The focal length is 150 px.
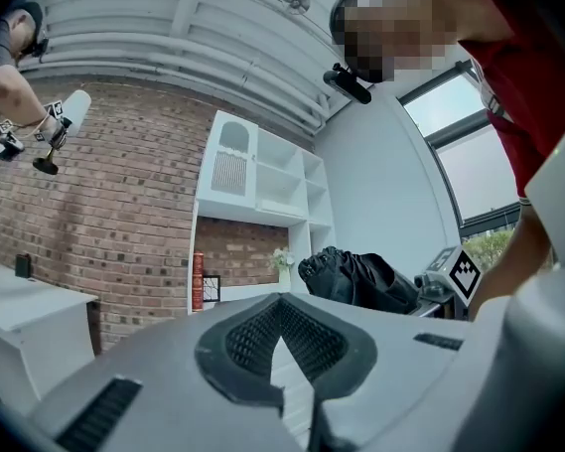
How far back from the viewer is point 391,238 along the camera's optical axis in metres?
1.07

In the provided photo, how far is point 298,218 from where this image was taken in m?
0.98

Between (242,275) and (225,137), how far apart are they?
0.94 m

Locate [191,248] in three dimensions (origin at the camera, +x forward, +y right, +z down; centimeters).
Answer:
(58.0, -39.1, 10.0)

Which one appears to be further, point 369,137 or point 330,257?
point 369,137

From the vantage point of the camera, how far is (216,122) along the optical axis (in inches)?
29.86

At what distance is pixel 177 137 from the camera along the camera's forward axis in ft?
2.90

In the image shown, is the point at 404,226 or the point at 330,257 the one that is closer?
the point at 330,257

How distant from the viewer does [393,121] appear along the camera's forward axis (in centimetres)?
106.6

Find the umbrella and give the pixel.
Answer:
(359, 281)

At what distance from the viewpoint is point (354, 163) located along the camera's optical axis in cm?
140.5

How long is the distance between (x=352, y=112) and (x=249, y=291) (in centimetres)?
212.8

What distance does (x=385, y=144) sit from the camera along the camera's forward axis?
1.14 m

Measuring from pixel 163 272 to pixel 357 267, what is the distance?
0.97 m

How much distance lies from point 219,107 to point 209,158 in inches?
37.79

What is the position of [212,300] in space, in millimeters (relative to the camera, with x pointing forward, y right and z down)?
(759, -392, 428)

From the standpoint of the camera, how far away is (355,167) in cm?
139.0

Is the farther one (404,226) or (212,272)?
(404,226)
